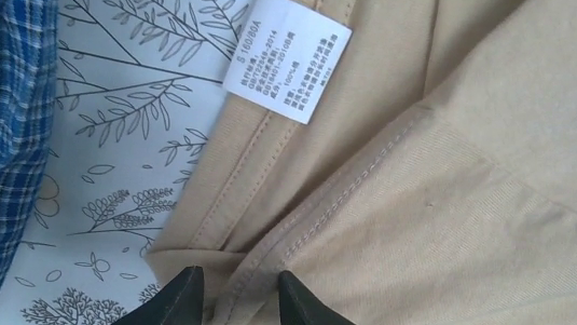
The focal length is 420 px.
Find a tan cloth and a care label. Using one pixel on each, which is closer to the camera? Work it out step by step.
Tan cloth: at (434, 213), depth ~ 15.6 cm
Care label: at (289, 50), depth ~ 12.8 cm
Depths: 12.8 < 15.6
Closer: care label
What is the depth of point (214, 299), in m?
0.165
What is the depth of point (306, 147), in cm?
14.5
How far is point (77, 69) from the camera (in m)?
0.133
